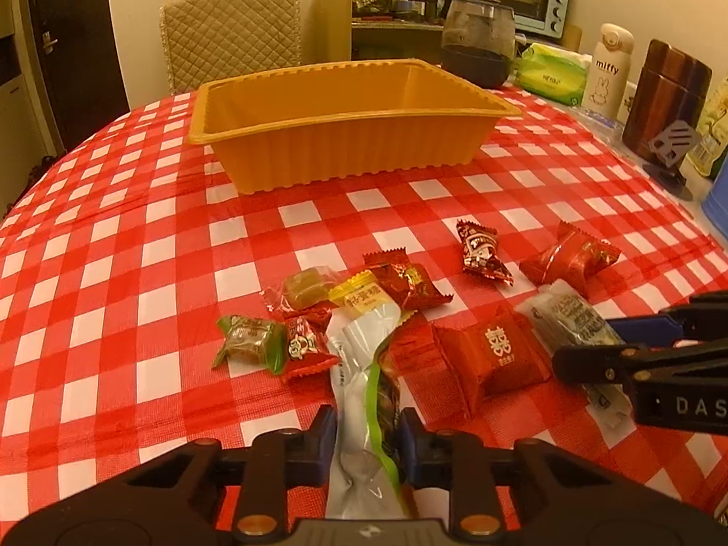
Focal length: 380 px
- What width must the gripper clear to close on the red packet @ column 405, row 280?
a: 0.5 inches
b: 1.0 inches
- b: 1.0 inches
- What distance is the red packet @ column 405, row 280 from the camera at?
a: 34.5 inches
b: 4.0 inches
c: 8.1 inches
d: 16.8 inches
- c: 8.1 inches
- The orange tray @ column 295, row 125 to the red packet @ column 405, row 280, how far?
a: 8.1 inches
b: 5.1 inches
- b: 5.1 inches
